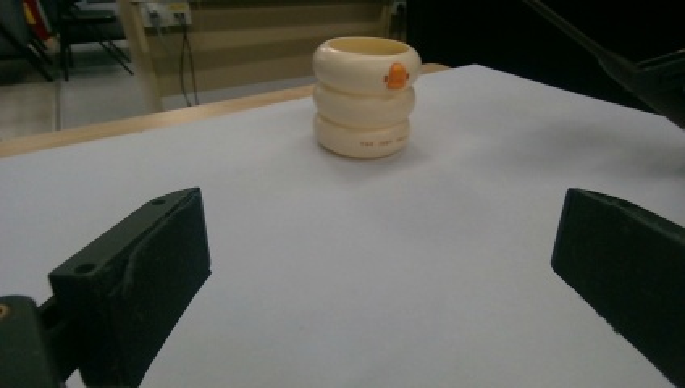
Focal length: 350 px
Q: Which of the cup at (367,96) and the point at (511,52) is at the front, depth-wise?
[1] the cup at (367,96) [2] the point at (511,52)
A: [1]
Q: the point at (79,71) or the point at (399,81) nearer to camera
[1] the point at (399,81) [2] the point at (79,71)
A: [1]
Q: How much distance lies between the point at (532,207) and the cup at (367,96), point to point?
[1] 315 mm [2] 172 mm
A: [2]
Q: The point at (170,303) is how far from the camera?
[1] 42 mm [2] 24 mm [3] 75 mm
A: [3]
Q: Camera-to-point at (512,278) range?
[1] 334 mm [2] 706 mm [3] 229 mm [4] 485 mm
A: [3]
